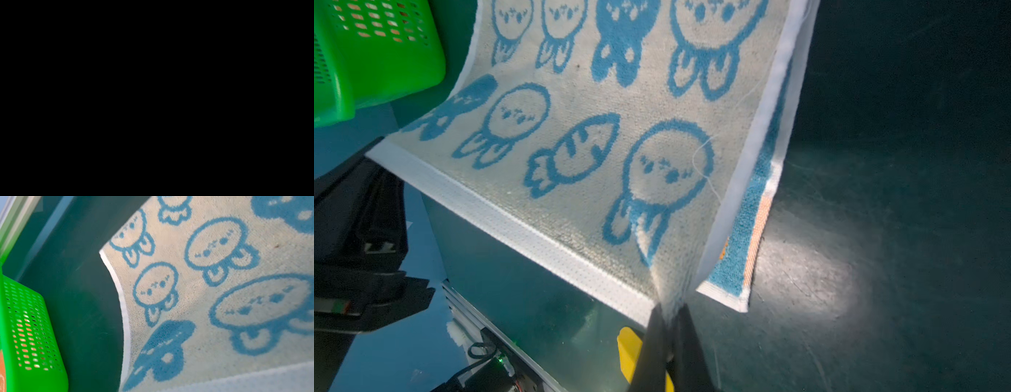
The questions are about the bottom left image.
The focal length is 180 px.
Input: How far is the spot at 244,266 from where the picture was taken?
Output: 146 mm
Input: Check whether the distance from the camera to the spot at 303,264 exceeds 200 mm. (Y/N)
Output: N
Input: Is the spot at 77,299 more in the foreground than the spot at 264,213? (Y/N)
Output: N
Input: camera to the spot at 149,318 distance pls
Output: 177 mm
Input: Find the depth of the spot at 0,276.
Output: 203 mm
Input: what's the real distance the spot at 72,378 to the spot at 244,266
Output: 233 mm
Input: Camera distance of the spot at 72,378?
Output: 232 mm
